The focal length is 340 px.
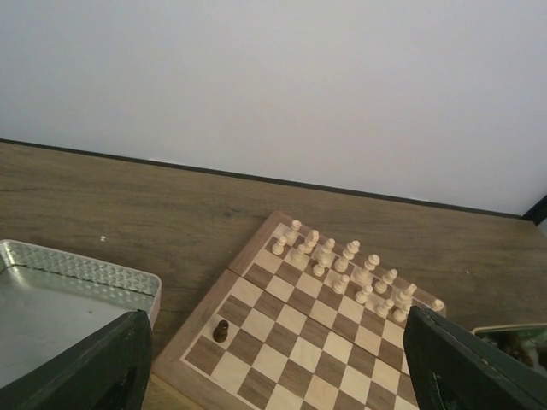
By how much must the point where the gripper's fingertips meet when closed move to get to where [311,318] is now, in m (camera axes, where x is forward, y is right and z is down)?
(0.309, 0.041, 0.098)

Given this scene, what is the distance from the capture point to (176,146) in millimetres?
574

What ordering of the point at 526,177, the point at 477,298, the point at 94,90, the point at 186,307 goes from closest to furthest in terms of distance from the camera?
the point at 186,307 < the point at 94,90 < the point at 477,298 < the point at 526,177

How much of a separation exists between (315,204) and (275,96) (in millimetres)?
199

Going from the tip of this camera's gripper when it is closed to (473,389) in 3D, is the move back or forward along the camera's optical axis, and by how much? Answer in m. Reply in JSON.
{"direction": "back", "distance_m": 0.031}

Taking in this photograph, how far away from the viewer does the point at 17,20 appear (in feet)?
1.37

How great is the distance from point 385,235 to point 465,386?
55.2cm

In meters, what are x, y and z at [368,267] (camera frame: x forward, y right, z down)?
(0.450, 0.123, 0.080)

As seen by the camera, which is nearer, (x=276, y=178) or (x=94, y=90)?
(x=94, y=90)

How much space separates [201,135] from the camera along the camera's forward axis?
0.56 meters

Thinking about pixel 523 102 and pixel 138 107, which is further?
pixel 523 102

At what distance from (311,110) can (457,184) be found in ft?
1.30

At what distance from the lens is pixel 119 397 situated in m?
0.08

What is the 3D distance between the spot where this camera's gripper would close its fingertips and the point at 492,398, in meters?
0.05

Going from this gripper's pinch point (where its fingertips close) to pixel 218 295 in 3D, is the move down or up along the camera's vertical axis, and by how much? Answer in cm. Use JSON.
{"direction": "down", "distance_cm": 6.7}

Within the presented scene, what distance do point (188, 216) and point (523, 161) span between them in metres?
0.70

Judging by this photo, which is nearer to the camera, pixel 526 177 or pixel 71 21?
pixel 71 21

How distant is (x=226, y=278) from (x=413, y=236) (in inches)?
14.88

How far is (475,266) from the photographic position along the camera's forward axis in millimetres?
605

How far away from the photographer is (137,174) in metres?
0.53

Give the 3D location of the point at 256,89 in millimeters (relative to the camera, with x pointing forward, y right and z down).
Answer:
(521, -31, -185)

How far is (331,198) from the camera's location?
629 mm

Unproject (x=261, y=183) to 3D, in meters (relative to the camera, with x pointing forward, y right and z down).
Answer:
(0.602, -0.028, -0.044)

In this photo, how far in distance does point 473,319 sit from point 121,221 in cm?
54.2

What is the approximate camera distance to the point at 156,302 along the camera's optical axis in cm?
35.1

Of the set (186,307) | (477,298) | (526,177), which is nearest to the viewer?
(186,307)

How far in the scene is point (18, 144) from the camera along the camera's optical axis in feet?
1.65
